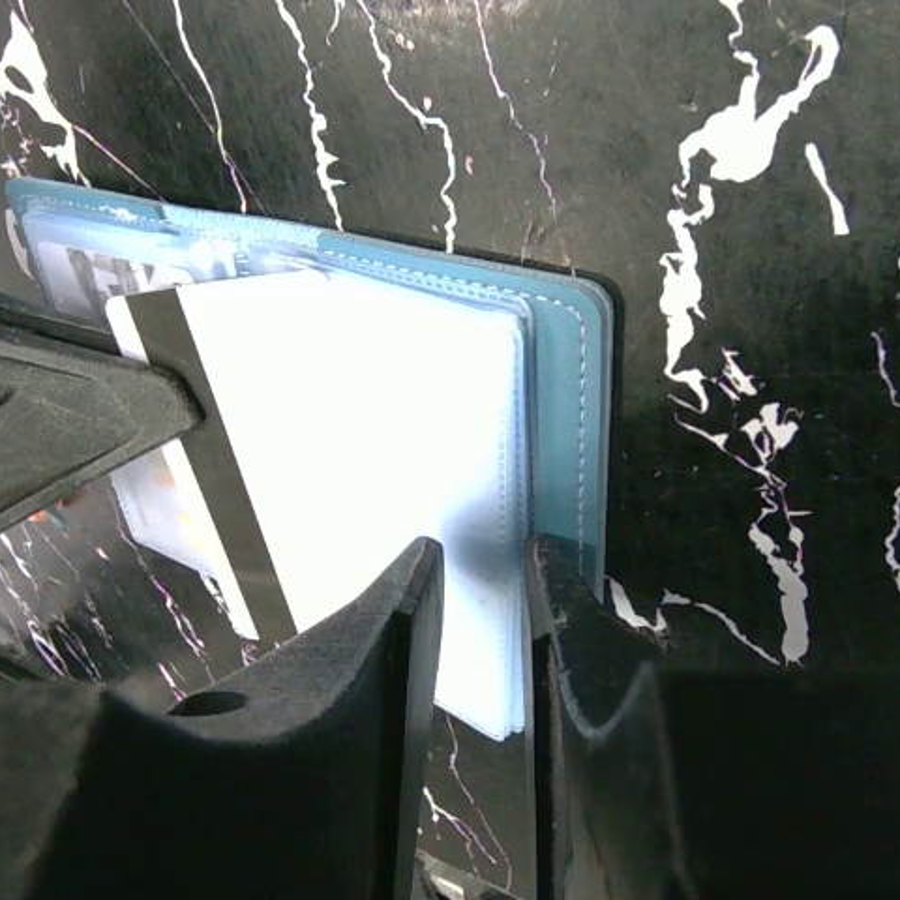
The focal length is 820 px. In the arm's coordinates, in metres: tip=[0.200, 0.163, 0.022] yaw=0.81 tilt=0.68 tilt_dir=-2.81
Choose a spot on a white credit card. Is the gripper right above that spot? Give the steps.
White credit card: at (345, 432)
Where the gripper would land: (488, 545)
Gap right in the image ≈ -0.032 m
Gap up in the image ≈ 0.015 m
Image right, in the arm's axes = (cos(yaw), sin(yaw)) = (cos(0.81), sin(0.81)) = (0.689, 0.724)
Image up, in the arm's axes = (-sin(yaw), cos(yaw)) = (-0.724, 0.689)
Move = gap right · image right + gap up · image up = -0.032 · (0.689, 0.724) + 0.015 · (-0.724, 0.689) = (-0.033, -0.013) m
Target = tip + move = (0.200, 0.163) + (-0.033, -0.013) = (0.167, 0.150) m
Distance to move = √((-0.033)² + (-0.013)²) = 0.035 m
Lined up (within 0.02 m)? 0.035 ≥ 0.02, so no
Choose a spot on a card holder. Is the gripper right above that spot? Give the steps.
Card holder: at (569, 375)
Where the gripper would land: (488, 545)
Gap right in the image ≈ 0.011 m
Gap up in the image ≈ 0.036 m
Image right, in the arm's axes = (cos(yaw), sin(yaw)) = (cos(0.81), sin(0.81)) = (0.689, 0.724)
Image up, in the arm's axes = (-sin(yaw), cos(yaw)) = (-0.724, 0.689)
Move = gap right · image right + gap up · image up = 0.011 · (0.689, 0.724) + 0.036 · (-0.724, 0.689) = (-0.018, 0.033) m
Target = tip + move = (0.200, 0.163) + (-0.018, 0.033) = (0.182, 0.196) m
Distance to move = √((-0.018)² + 0.033²) = 0.038 m
Lined up (within 0.02 m)? 0.038 ≥ 0.02, so no
